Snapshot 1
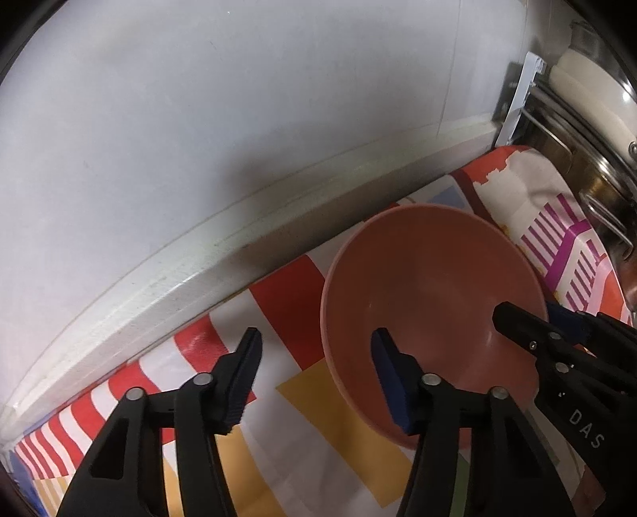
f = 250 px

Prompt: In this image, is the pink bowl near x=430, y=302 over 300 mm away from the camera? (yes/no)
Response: no

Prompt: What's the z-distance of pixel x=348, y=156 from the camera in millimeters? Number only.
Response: 146

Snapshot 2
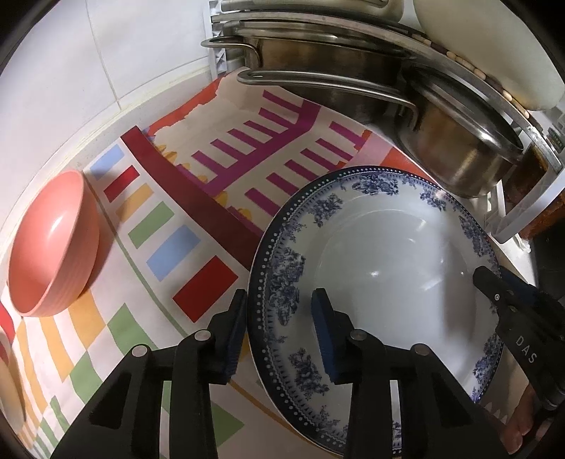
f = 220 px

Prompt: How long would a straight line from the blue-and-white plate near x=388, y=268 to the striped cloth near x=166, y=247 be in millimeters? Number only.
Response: 154

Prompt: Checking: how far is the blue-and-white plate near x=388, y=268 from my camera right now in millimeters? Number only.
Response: 132

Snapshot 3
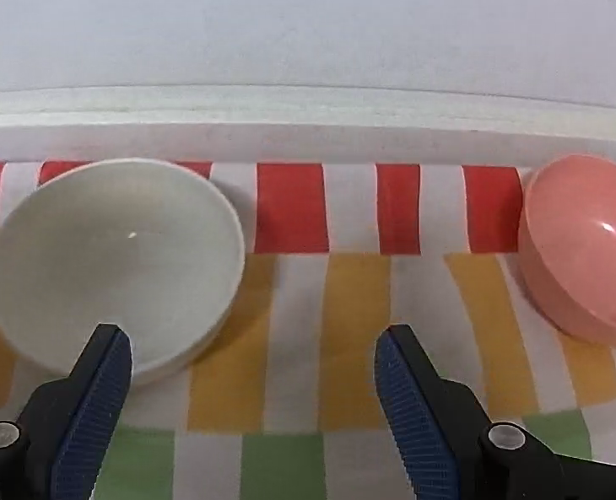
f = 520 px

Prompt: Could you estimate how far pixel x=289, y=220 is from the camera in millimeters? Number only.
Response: 304

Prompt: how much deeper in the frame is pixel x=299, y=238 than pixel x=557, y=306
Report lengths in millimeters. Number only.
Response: 51

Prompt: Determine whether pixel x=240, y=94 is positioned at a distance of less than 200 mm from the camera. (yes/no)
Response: no

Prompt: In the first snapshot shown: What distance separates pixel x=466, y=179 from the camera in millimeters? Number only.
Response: 179

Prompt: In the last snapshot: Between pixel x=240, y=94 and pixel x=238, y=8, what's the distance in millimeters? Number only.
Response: 58

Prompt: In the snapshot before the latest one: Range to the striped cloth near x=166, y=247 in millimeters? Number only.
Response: 138

